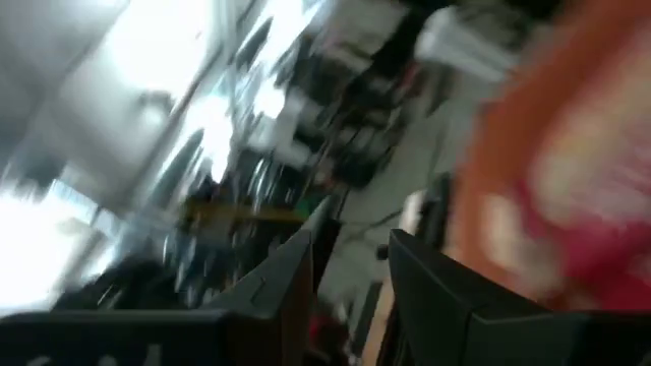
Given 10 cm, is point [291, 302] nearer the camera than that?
Yes
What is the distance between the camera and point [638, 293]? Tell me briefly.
Approximately 13.8 cm.
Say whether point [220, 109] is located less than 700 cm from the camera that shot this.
Yes
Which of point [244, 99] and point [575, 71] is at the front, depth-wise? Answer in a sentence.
Pretty sure it's point [575, 71].
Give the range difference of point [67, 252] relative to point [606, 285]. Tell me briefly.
Approximately 312.2 cm.
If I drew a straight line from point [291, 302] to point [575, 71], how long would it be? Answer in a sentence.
That's roughly 23.9 cm.
